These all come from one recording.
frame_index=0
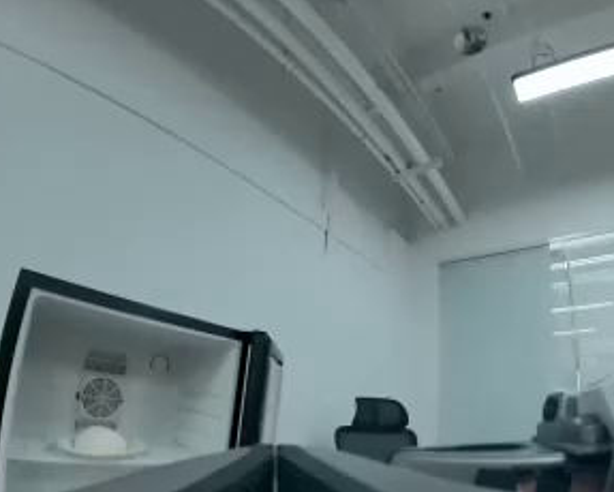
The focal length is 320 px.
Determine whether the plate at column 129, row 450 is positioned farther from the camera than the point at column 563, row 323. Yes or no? no
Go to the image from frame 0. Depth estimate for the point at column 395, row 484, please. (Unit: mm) Around 69 millimeters.
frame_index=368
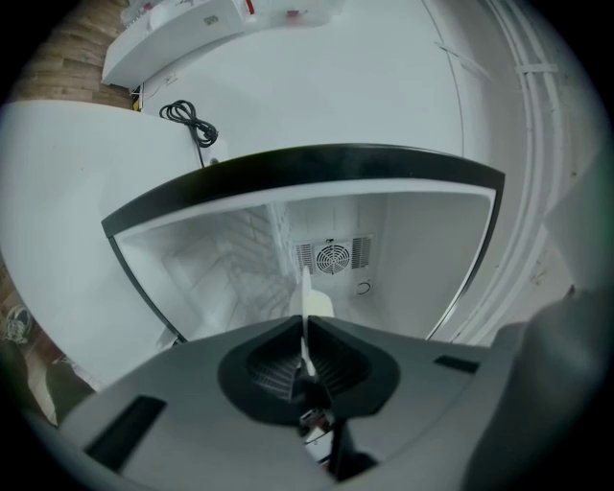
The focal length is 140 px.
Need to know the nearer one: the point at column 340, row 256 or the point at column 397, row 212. Going with the point at column 397, row 212.
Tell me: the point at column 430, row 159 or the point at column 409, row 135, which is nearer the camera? The point at column 430, row 159, it seems.
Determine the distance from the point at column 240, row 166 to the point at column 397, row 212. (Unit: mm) That's roughly 295 millimeters.
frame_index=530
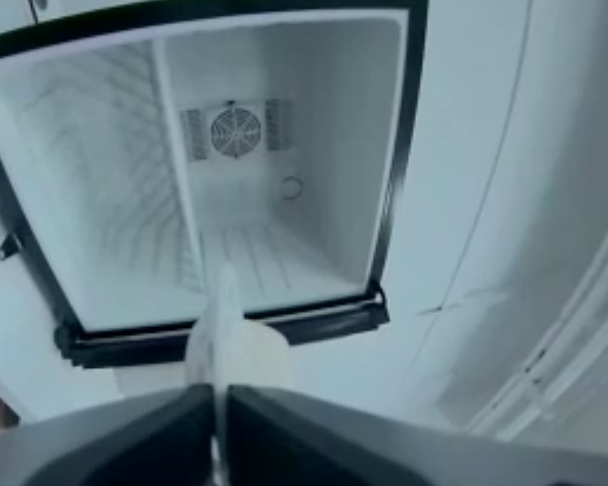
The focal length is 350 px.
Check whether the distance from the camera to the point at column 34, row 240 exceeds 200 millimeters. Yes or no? yes
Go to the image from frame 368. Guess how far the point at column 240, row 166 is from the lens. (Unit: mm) I'd say 73 millimeters.
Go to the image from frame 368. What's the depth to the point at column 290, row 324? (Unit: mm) Estimated at 91 millimeters.
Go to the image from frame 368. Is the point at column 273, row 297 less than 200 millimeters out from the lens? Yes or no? no
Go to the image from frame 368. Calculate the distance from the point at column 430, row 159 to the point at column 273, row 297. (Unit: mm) Just about 430 millimeters.
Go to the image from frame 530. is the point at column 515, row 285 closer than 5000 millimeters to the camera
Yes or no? yes
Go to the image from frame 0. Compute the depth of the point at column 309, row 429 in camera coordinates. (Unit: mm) Close to 1599 millimeters.
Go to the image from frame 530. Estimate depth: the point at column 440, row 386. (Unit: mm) Roughly 2714 millimeters.
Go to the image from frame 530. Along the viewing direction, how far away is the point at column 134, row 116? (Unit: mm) Approximately 468 millimeters.
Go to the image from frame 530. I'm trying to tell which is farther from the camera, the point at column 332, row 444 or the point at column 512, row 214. The point at column 512, row 214 is the farther one.
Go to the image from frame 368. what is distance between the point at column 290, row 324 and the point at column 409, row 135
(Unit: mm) About 816 millimeters, straight-line.
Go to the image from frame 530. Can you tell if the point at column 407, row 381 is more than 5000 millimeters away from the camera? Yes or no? no
